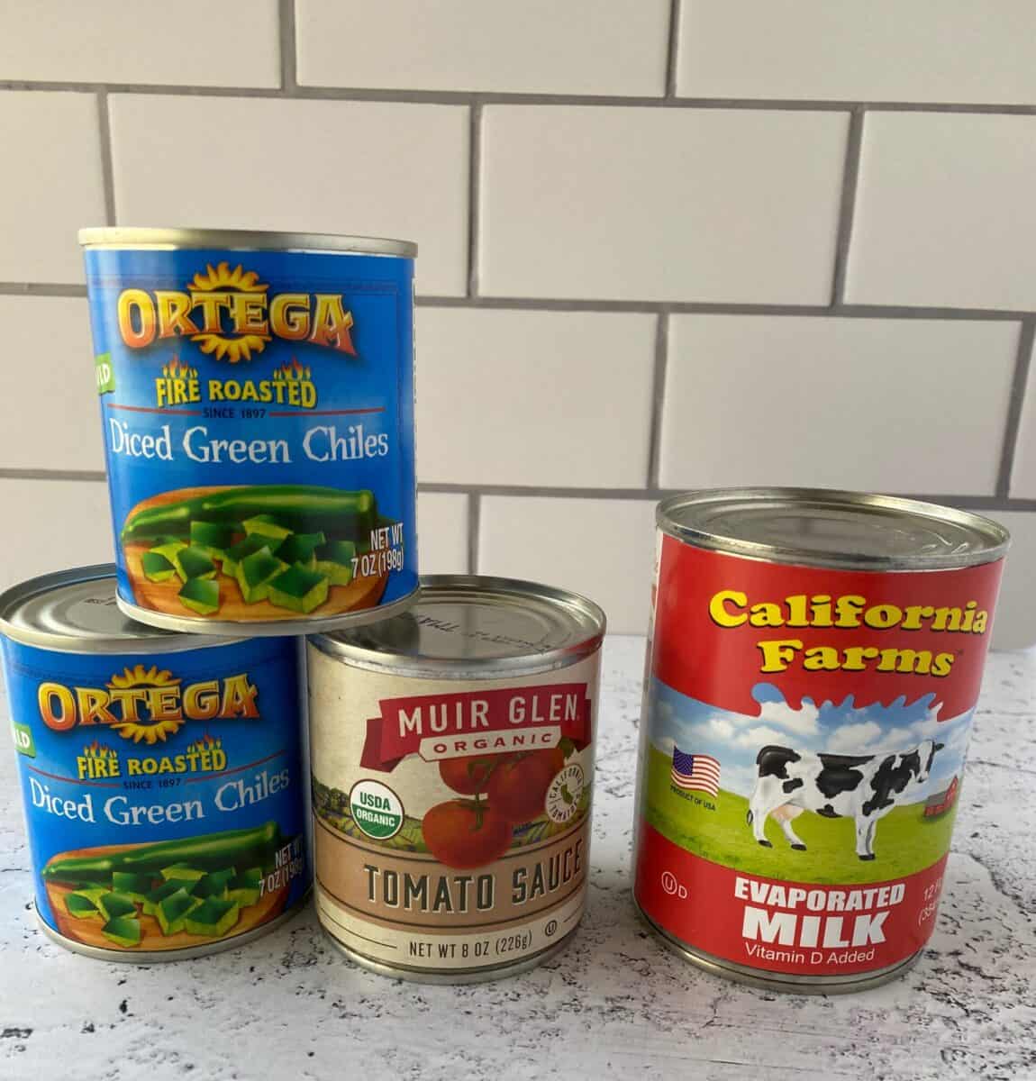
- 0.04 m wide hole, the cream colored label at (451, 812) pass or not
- no
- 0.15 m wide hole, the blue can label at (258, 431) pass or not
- yes
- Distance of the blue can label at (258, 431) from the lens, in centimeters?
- Maybe 32.3 cm.
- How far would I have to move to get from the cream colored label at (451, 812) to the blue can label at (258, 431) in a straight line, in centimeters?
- I get 9.1 cm.
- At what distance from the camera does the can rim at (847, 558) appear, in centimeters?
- That's 32.1 cm.
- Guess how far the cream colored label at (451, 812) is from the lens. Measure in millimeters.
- I'd estimate 336 mm.
